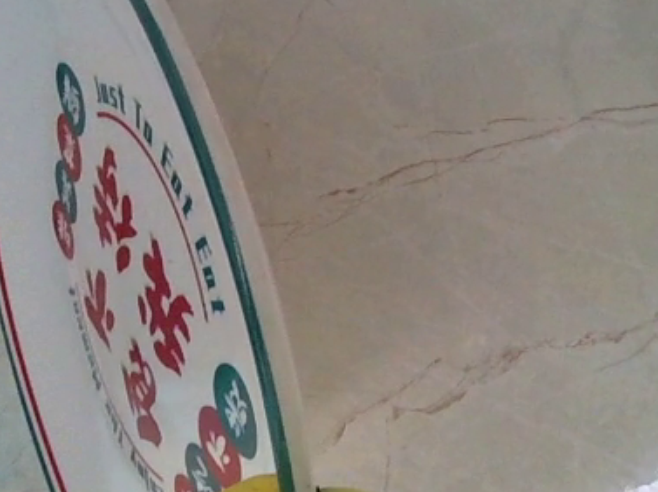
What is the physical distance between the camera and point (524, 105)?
13.7 cm

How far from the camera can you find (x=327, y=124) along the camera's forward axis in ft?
0.511

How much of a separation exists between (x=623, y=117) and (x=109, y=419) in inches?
5.65

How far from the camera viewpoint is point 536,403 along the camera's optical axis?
0.496 feet

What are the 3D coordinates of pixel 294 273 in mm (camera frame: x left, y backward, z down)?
(9, -169, 7)

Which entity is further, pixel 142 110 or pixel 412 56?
pixel 412 56

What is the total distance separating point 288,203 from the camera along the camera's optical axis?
0.165 metres

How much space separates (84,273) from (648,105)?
0.432ft

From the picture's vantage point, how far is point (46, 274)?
0.621 feet

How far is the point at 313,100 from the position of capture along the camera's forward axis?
0.511 ft

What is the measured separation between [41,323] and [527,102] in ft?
0.481

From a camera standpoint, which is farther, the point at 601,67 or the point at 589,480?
the point at 589,480

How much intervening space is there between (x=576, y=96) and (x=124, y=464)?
5.57 inches

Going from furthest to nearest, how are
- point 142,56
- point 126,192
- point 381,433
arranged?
point 381,433 → point 126,192 → point 142,56

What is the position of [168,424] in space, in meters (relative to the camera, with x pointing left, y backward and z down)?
(0.036, -0.151, 0.040)

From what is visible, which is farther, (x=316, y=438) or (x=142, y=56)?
(x=316, y=438)

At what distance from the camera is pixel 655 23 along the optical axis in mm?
124

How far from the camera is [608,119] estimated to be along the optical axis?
0.429 feet

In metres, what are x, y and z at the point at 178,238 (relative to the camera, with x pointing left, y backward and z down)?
(0.027, -0.123, -0.001)

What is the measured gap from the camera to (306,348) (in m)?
0.173

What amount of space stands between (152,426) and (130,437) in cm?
1.9

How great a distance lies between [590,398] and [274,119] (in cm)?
9.3

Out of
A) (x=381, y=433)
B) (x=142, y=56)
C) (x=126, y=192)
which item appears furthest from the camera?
(x=381, y=433)
